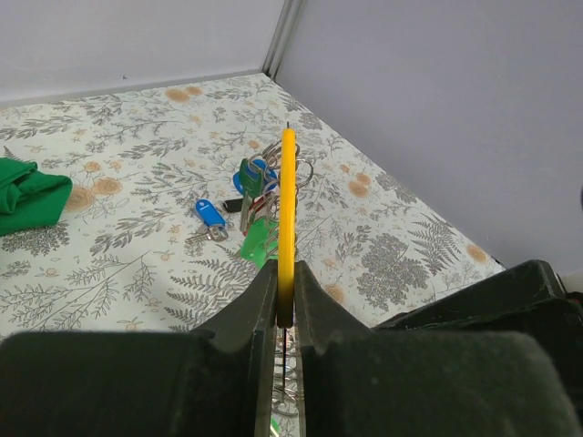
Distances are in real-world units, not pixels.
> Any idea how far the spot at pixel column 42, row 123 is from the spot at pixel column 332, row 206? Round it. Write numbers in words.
forty-two centimetres
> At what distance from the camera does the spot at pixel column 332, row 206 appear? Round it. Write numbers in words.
fifty-six centimetres
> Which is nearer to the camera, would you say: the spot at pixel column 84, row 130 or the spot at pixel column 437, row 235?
the spot at pixel column 84, row 130
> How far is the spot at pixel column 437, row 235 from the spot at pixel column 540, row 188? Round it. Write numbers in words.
nineteen centimetres
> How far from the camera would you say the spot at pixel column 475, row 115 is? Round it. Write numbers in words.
sixty-two centimetres
